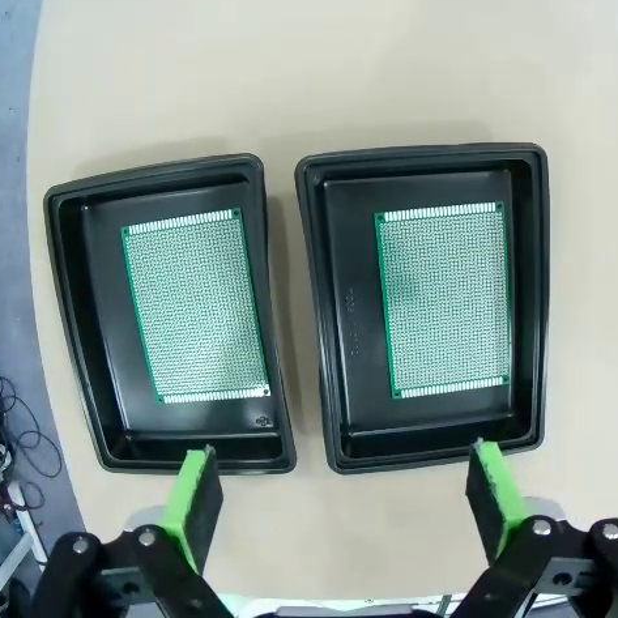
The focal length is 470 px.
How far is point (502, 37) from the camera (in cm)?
24.6
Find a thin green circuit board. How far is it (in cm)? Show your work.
Pixel: (443, 265)
Edges: (384, 306), (509, 294)
Span in the image = sqrt((509 - 384)^2 + (306 - 294)^2) = 126 px
Actual span: about 7.9 cm
Depth = focal length * actual span / span in the image = 470 * 7.9 / 126 = 29.5 cm
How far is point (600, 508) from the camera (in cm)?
33.5
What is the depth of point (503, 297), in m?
0.284
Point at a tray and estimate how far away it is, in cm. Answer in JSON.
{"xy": [374, 431], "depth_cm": 30.6}
